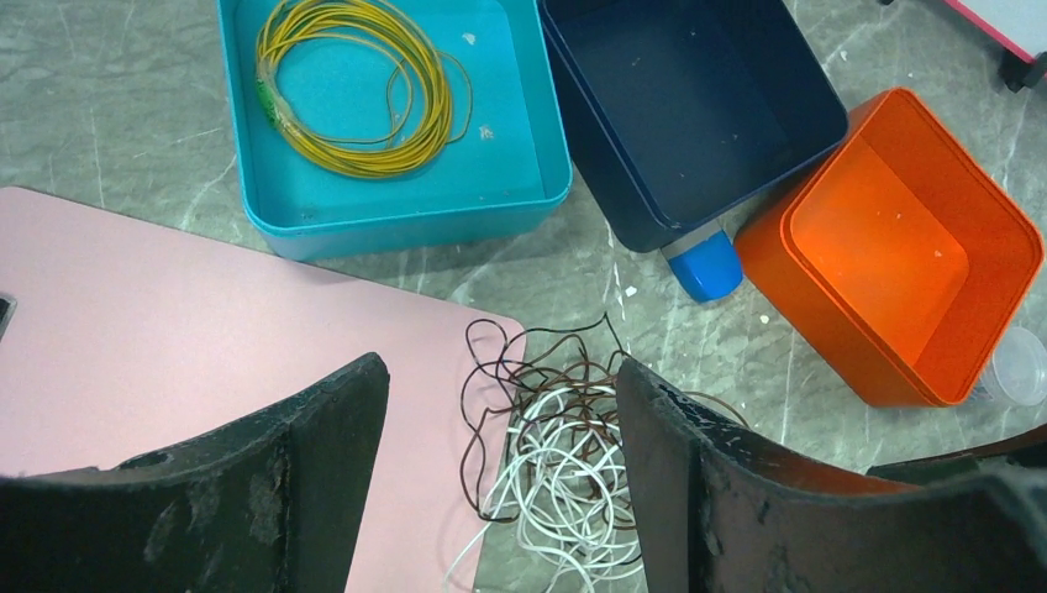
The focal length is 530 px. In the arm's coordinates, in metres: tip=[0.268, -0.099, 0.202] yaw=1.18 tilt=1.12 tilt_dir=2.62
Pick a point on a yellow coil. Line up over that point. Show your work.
Yellow coil: pixel (405, 52)
Where the gripper would land: (427, 390)
Offset right in the picture ~ -0.028 m
Offset up in the picture ~ 0.224 m
Picture right, in the arm's axes = (cos(yaw), sin(yaw)) = (cos(1.18), sin(1.18)) = (0.381, 0.925)
Picture up, in the arm's axes = (-sin(yaw), cos(yaw)) = (-0.925, 0.381)
Move = offset right * picture right + offset up * picture up = -0.028 * (0.381, 0.925) + 0.224 * (-0.925, 0.381) = (-0.218, 0.059) m
Goal = tip + move = (0.268, -0.099) + (-0.218, 0.059) = (0.050, -0.040) m
Length of the move = sqrt((-0.218)**2 + 0.059**2) = 0.226 m
Lined up before the move (within 0.02 m)? 0.226 >= 0.02, so no
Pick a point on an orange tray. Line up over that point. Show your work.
Orange tray: pixel (892, 258)
Where the gripper would land: (427, 390)
Offset right in the picture ~ 0.381 m
Offset up in the picture ~ 0.118 m
Picture right, in the arm's axes = (cos(yaw), sin(yaw)) = (cos(1.18), sin(1.18)) = (0.381, 0.925)
Picture up, in the arm's axes = (-sin(yaw), cos(yaw)) = (-0.925, 0.381)
Move = offset right * picture right + offset up * picture up = 0.381 * (0.381, 0.925) + 0.118 * (-0.925, 0.381) = (0.036, 0.397) m
Goal = tip + move = (0.268, -0.099) + (0.036, 0.397) = (0.304, 0.298) m
Length of the move = sqrt(0.036**2 + 0.397**2) = 0.399 m
Lined up before the move (within 0.02 m)? 0.399 >= 0.02, so no
